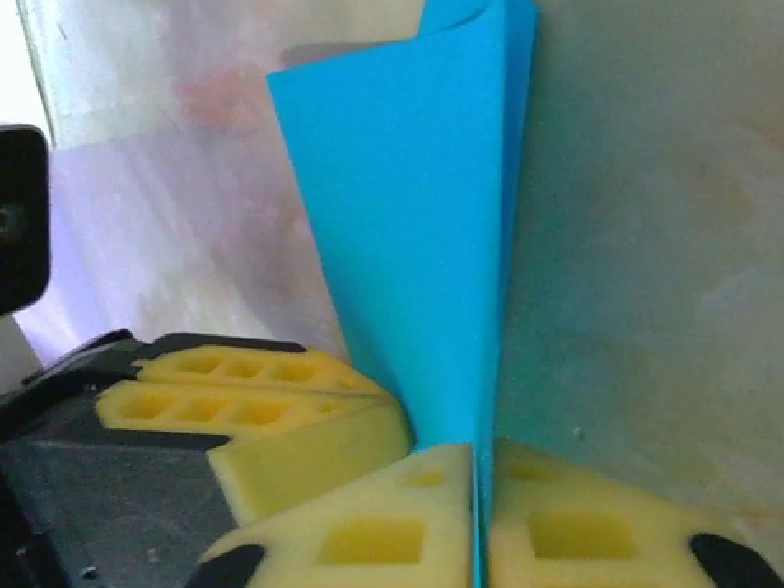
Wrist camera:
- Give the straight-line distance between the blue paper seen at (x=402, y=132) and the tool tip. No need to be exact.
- Approx. 2 in.
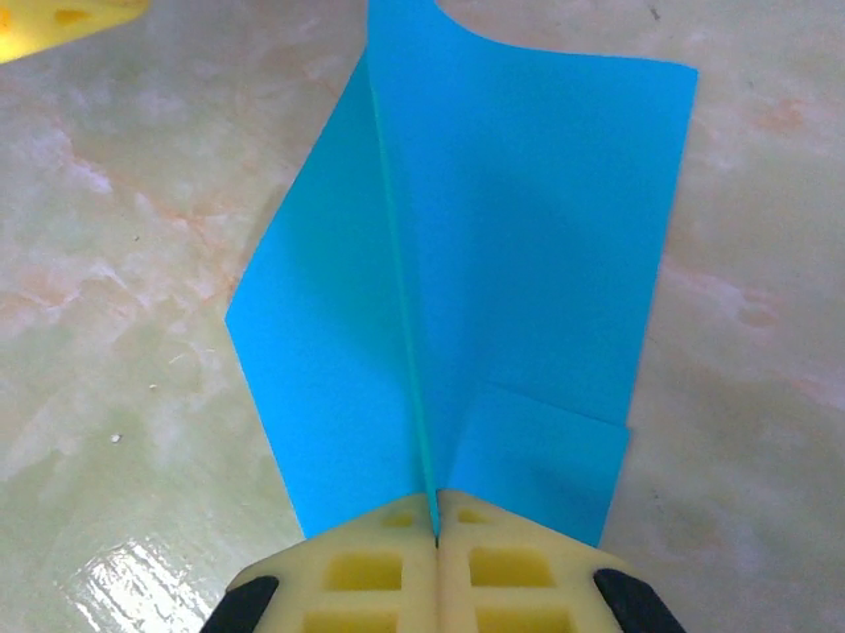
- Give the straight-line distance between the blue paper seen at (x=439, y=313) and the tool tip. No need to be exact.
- Approx. 2 in.
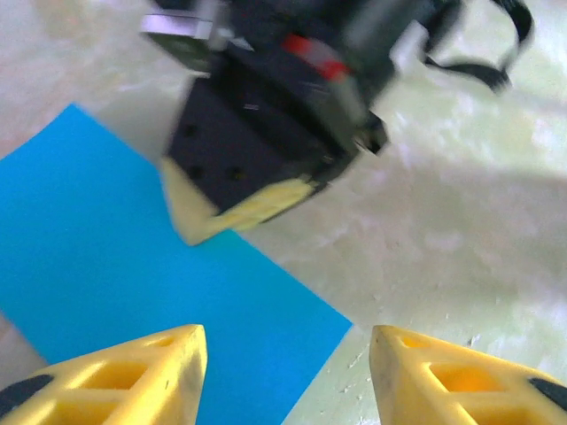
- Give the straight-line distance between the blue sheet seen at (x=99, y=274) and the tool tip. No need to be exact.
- Approx. 5 in.
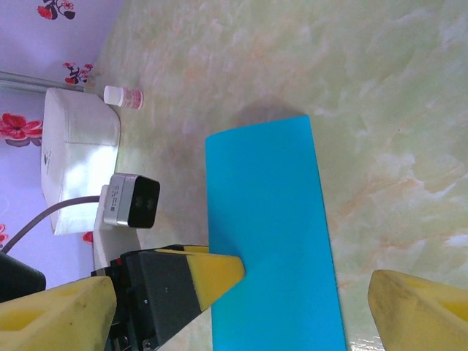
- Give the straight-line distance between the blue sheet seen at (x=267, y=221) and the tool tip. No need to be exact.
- Approx. 4 in.
